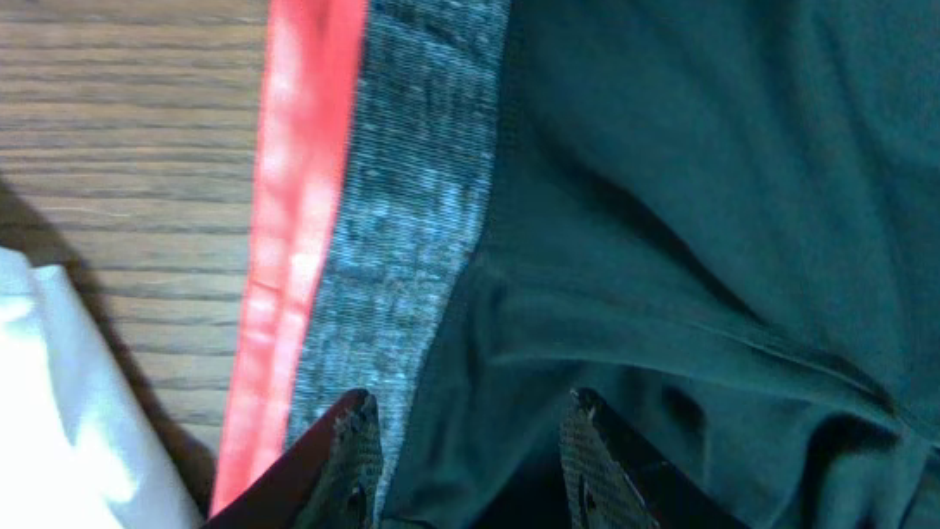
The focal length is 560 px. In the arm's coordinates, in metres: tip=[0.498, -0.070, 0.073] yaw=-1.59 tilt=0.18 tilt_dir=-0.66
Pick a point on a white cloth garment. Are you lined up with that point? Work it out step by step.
White cloth garment: pixel (44, 457)
Going straight down, the gripper lands at: (439, 249)
Offset right in the image ≈ -0.106 m
Offset up in the image ≈ -0.046 m
Image right, in the arm's axes = (cos(yaw), sin(yaw)) = (cos(-1.59), sin(-1.59)) = (-0.019, -1.000)
Image up, in the arm's axes = (-sin(yaw), cos(yaw)) = (1.000, -0.019)
Move = offset right * image right + offset up * image up = -0.106 * (-0.019, -1.000) + (-0.046) * (1.000, -0.019) = (-0.044, 0.107) m
Target = tip + move = (0.498, -0.070) + (-0.044, 0.107) = (0.454, 0.037) m
Length of the move = sqrt((-0.044)^2 + 0.107^2) = 0.116 m
Lined up (within 0.02 m)? 0.116 >= 0.02, so no
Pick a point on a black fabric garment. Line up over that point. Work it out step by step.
Black fabric garment: pixel (747, 263)
Going straight down, the gripper lands at: (439, 249)
Offset right in the image ≈ 0.100 m
Offset up in the image ≈ -0.007 m
Image right, in the arm's axes = (cos(yaw), sin(yaw)) = (cos(-1.59), sin(-1.59)) = (-0.019, -1.000)
Image up, in the arm's axes = (-sin(yaw), cos(yaw)) = (1.000, -0.019)
Move = offset right * image right + offset up * image up = 0.100 * (-0.019, -1.000) + (-0.007) * (1.000, -0.019) = (-0.009, -0.100) m
Target = tip + move = (0.498, -0.070) + (-0.009, -0.100) = (0.489, -0.170) m
Length of the move = sqrt((-0.009)^2 + (-0.100)^2) = 0.100 m
Lined up to begin with (within 0.02 m)? 0.100 >= 0.02, so no
